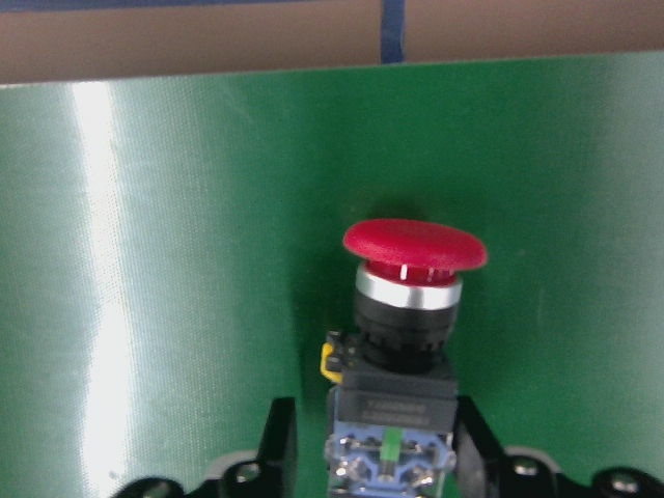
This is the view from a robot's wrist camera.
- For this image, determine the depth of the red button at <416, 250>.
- 128 millimeters.
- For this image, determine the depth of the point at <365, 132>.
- 145 millimeters.
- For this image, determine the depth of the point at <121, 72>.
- 206 millimeters.
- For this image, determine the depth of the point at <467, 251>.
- 131 millimeters.
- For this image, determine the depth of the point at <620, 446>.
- 166 millimeters.
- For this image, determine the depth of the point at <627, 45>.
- 207 millimeters.
